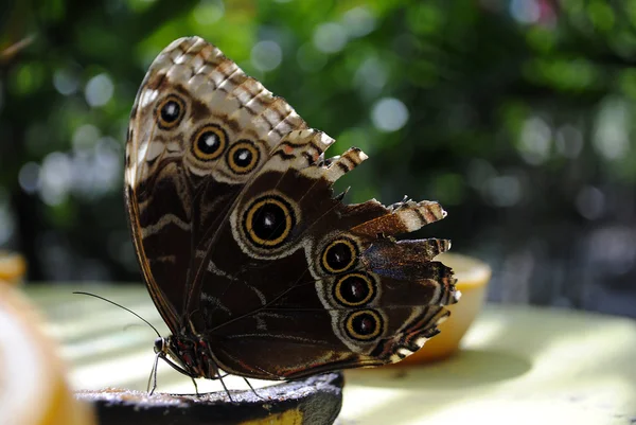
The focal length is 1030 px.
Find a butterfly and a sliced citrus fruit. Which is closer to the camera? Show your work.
Butterfly: at (265, 234), depth ≈ 26.2 cm
Sliced citrus fruit: at (460, 311), depth ≈ 32.2 cm
Compare the depths: 26.2 < 32.2
Closer to the camera: butterfly
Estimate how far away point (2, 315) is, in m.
0.17
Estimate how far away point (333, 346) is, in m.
0.26
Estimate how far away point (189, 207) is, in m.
0.26
